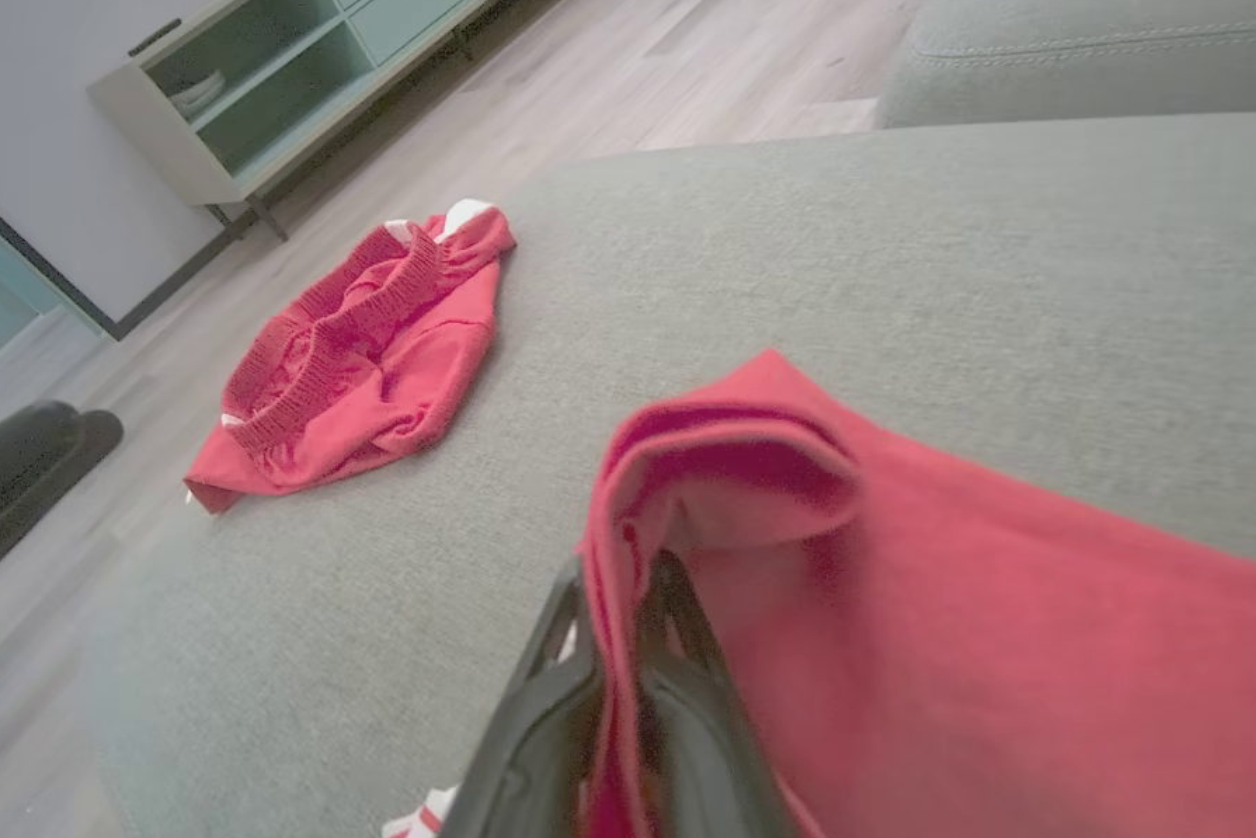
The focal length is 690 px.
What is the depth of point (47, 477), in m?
0.17
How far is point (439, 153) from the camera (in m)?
1.84
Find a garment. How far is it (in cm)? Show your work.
Location: (417, 295)
Endpoints: (207, 507), (513, 240)
Size in the image = √((513 − 207)² + (507 − 240)²) = 406 px
Actual size ≈ 23.3 cm
Depth = focal length × actual size ÷ size in the image = 690 × 23.3 ÷ 406 = 39.6 cm
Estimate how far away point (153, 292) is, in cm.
202.7
